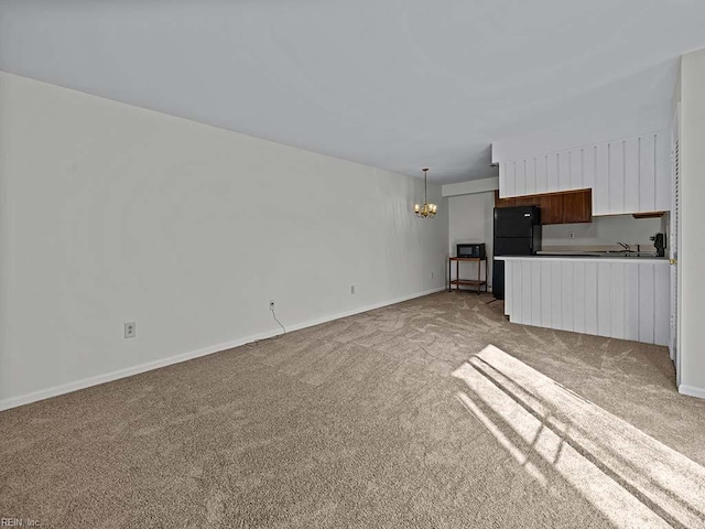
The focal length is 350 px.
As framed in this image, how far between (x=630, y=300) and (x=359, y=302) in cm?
339

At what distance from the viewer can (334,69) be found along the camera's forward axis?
247 cm

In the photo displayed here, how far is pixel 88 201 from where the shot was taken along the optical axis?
277 centimetres

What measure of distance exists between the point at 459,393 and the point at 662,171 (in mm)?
3166

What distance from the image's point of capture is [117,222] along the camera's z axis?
2.92m

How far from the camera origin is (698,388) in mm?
2418

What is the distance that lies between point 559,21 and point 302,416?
281cm

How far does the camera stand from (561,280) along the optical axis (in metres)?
4.22

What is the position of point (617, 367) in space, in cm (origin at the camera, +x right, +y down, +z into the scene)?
(228, 89, 298)

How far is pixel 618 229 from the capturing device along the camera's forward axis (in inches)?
201

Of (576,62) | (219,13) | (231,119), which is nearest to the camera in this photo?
(219,13)

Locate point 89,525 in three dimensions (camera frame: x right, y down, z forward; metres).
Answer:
(-1.07, 1.06, 1.40)

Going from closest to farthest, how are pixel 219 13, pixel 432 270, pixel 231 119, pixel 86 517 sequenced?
pixel 86 517, pixel 219 13, pixel 231 119, pixel 432 270

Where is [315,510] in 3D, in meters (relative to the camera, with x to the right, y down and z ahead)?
(-0.16, 1.04, 1.46)

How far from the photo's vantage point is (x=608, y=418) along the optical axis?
2164 millimetres

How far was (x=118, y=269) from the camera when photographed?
293 centimetres

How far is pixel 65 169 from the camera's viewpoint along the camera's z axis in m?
2.66

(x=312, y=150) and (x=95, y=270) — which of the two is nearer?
(x=95, y=270)

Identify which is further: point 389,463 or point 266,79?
point 266,79

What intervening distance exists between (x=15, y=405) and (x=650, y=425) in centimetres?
418

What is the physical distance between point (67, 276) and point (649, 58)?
4.55m

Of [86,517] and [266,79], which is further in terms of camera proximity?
[266,79]

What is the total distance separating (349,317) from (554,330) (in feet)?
8.73
